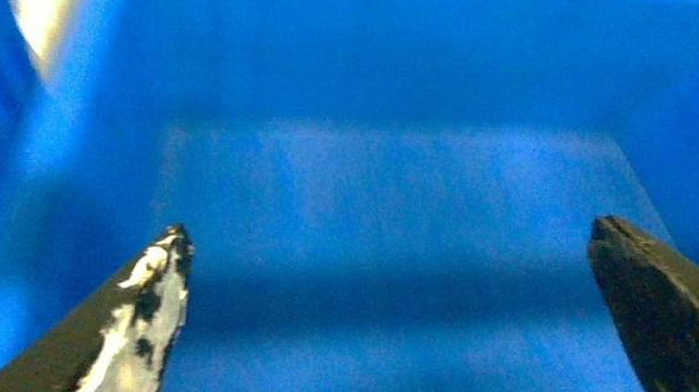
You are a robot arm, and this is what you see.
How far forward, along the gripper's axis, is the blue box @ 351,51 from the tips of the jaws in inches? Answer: 9.5
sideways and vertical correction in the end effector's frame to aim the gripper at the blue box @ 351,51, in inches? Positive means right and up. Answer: [-0.2, -2.5]
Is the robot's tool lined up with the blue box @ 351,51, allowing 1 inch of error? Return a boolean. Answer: false
